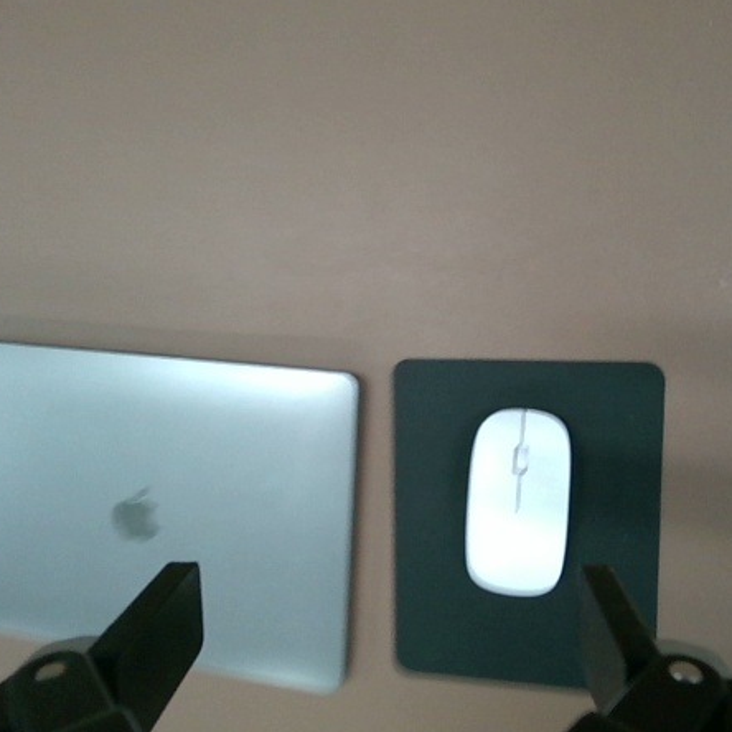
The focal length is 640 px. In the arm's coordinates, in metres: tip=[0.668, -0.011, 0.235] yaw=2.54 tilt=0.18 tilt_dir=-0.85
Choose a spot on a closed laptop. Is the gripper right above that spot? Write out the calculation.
Closed laptop: pixel (144, 506)
Spot straight below the gripper: (477, 443)
Offset right in the image ≈ -0.228 m
Offset up in the image ≈ -0.047 m
Image right, in the arm's axes = (cos(yaw), sin(yaw)) = (cos(2.54), sin(2.54)) = (-0.824, 0.566)
Image up, in the arm's axes = (-sin(yaw), cos(yaw)) = (-0.566, -0.824)
Move = offset right * image right + offset up * image up = -0.228 * (-0.824, 0.566) + (-0.047) * (-0.566, -0.824) = (0.214, -0.090) m
Target = tip + move = (0.668, -0.011) + (0.214, -0.090) = (0.882, -0.101) m
Distance to move = sqrt(0.214^2 + (-0.090)^2) = 0.232 m
Lined up (within 0.02 m)? 0.232 >= 0.02, so no
